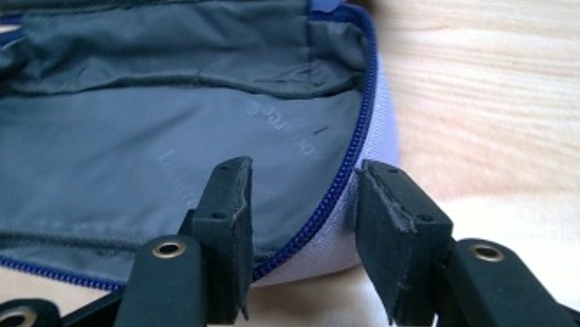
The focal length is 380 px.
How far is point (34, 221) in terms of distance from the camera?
153 mm

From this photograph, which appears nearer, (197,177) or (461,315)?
(461,315)

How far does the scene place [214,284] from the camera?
0.08m

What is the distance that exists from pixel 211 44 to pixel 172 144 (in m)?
0.06

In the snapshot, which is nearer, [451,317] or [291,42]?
[451,317]

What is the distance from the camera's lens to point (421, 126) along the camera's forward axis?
167 mm

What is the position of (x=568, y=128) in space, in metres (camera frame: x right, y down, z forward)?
(0.112, -0.014, 0.158)

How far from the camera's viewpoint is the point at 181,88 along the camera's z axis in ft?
0.63

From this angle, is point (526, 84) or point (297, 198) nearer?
point (297, 198)

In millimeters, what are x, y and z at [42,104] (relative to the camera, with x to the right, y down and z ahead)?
(-132, -32, 198)

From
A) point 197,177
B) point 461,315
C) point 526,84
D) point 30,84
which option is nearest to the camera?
point 461,315

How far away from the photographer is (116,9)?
0.20 metres

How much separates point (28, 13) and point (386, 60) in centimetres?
18.8

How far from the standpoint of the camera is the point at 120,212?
0.489 ft

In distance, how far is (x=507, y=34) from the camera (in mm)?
204

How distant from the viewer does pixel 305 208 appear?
0.431 ft

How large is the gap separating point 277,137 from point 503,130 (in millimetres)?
94

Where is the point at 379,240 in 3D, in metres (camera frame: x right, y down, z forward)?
(0.020, 0.017, 0.085)

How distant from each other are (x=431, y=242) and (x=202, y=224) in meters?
0.04

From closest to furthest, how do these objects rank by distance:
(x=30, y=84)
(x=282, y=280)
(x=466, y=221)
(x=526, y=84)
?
(x=282, y=280) → (x=466, y=221) → (x=526, y=84) → (x=30, y=84)

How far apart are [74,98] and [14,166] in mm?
46

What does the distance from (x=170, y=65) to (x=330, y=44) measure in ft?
0.27

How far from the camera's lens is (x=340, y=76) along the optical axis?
7.03 inches
